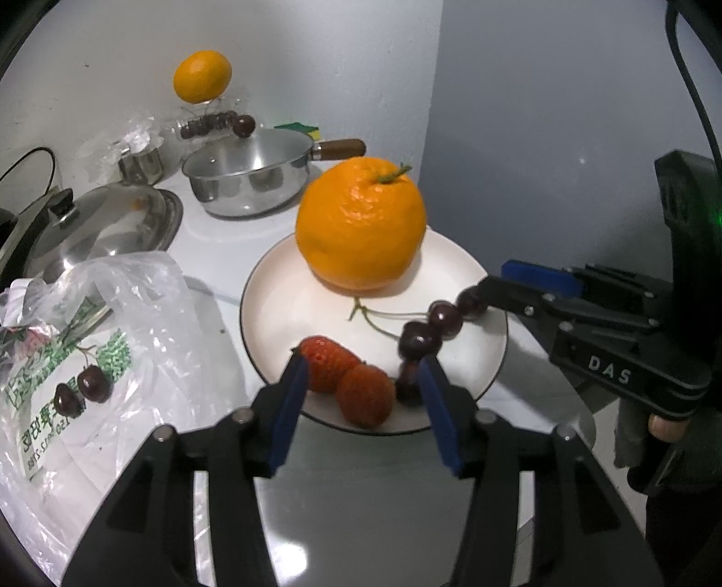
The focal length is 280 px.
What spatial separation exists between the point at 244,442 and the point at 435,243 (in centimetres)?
21.7

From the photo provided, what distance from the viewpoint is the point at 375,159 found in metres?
0.178

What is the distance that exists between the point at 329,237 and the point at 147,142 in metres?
0.413

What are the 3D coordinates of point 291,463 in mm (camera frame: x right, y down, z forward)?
(-41, 100, 141)

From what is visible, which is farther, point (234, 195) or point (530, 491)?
point (234, 195)

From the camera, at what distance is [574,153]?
23.1cm

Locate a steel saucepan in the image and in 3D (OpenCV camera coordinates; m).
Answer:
(249, 175), at (-0.112, -0.119, 0.250)

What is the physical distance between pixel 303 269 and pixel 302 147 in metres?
0.176

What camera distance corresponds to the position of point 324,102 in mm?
515

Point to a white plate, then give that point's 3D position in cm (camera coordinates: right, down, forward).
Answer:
(276, 313), at (-6.1, 1.4, 19.9)

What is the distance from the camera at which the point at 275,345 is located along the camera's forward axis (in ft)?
0.588

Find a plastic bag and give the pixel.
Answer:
[88, 363]

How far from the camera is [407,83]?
0.550 metres

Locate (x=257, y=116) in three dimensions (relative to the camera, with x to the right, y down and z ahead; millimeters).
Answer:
(-218, -369, 477)

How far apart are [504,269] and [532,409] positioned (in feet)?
0.348

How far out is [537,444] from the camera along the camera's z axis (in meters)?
0.065

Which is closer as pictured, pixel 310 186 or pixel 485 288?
pixel 485 288

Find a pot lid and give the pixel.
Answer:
(102, 226)

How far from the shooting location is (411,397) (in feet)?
0.492

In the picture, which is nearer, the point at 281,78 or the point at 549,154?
the point at 549,154

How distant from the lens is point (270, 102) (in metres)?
0.466
